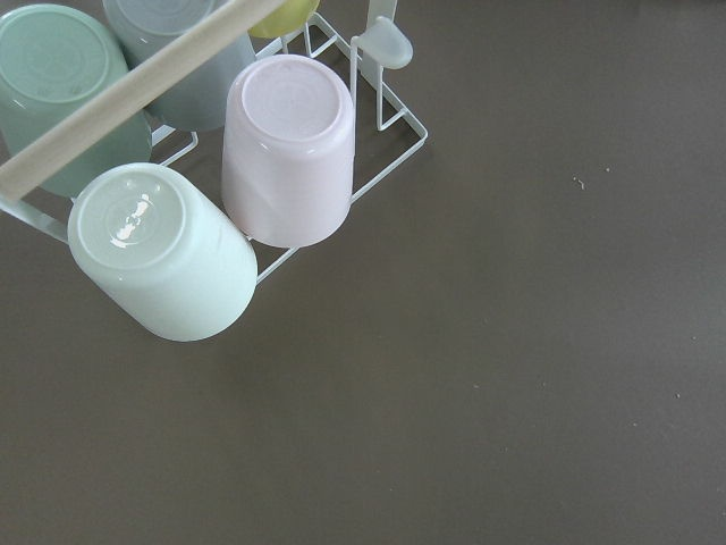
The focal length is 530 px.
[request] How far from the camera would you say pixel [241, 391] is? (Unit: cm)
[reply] approx. 36.5 cm
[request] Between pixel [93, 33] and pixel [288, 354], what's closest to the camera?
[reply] pixel [93, 33]
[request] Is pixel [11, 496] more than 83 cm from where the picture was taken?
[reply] no
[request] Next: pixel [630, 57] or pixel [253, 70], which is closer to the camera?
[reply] pixel [253, 70]
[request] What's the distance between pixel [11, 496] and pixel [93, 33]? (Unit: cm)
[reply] approx. 29.5 cm
